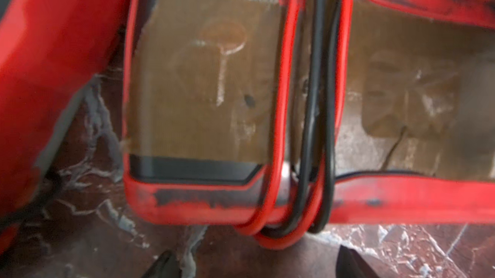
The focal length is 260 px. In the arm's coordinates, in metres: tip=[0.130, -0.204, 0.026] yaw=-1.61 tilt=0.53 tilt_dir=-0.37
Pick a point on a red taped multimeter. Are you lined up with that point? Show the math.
Red taped multimeter: pixel (209, 86)
Spot straight below the gripper: (250, 236)
Gap right in the picture: about -0.018 m
Gap up in the picture: about 0.057 m
Picture right, in the arm's axes = (cos(yaw), sin(yaw)) = (cos(-1.61), sin(-1.61)) = (-0.039, -0.999)
Picture up, in the arm's axes = (-sin(yaw), cos(yaw)) = (0.999, -0.039)
Move = gap right * picture right + gap up * picture up = -0.018 * (-0.039, -0.999) + 0.057 * (0.999, -0.039) = (0.058, 0.016) m
Target = tip + move = (0.130, -0.204) + (0.058, 0.016) = (0.188, -0.188) m
Length of the move = sqrt(0.058^2 + 0.016^2) = 0.060 m
Lined up (within 0.02 m)? 0.060 >= 0.02, so no
